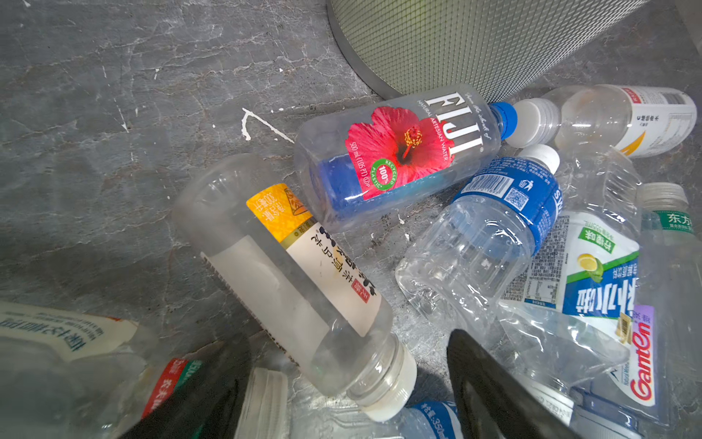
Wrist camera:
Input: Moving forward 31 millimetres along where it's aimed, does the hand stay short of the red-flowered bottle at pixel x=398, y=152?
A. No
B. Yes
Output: B. Yes
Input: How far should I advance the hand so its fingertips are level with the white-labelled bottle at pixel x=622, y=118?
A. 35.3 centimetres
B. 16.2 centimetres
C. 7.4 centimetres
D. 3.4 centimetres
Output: B. 16.2 centimetres
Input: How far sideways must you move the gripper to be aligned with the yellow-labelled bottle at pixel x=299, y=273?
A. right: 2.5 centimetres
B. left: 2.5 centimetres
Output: B. left: 2.5 centimetres
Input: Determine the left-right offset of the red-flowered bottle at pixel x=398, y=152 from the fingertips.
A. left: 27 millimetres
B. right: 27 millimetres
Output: B. right: 27 millimetres
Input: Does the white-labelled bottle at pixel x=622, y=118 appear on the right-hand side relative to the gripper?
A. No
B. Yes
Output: B. Yes
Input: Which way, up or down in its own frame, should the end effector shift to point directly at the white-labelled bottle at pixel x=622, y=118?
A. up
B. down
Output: A. up
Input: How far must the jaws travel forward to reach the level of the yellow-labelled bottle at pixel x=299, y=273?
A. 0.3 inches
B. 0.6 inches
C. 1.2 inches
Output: C. 1.2 inches
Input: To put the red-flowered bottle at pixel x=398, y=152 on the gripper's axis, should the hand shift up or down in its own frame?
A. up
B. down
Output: A. up
